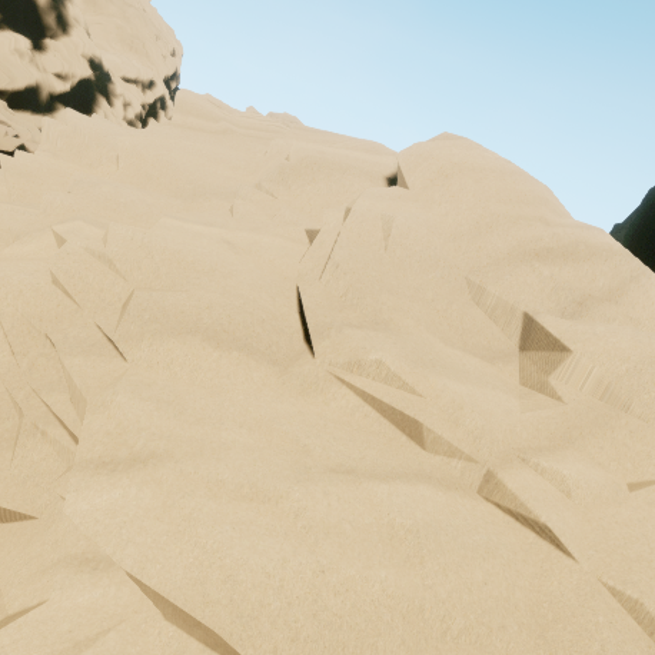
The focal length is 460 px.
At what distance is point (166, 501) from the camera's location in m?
2.22

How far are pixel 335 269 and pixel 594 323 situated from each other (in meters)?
2.11

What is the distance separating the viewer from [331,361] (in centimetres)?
317

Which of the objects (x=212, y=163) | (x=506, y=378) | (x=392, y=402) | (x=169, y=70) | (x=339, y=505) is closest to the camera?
(x=339, y=505)

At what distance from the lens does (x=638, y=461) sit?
309 centimetres

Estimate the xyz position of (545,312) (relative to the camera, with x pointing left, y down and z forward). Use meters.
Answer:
(-1.86, -0.12, 3.95)

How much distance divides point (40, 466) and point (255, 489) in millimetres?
1676

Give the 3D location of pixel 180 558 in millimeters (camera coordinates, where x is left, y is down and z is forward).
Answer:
(676, 1066, 2055)

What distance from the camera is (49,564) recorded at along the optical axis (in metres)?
2.56

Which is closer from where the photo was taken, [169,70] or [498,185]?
[498,185]

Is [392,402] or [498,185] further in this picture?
[498,185]

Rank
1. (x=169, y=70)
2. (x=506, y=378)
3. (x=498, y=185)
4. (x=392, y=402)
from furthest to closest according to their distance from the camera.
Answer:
(x=169, y=70) > (x=498, y=185) > (x=506, y=378) > (x=392, y=402)

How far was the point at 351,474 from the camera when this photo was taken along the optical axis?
105 inches

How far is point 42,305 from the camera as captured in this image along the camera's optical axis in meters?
3.27

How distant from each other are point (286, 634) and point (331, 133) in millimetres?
6901

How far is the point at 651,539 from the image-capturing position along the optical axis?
8.36 ft

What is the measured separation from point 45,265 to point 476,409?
3.46 meters

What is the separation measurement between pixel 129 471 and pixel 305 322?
1.81 m

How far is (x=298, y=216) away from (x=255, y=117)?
429 cm

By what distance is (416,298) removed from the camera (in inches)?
154

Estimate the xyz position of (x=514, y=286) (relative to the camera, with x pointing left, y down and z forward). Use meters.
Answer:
(-1.62, -0.35, 4.02)

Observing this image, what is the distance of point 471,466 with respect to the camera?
3.04 meters
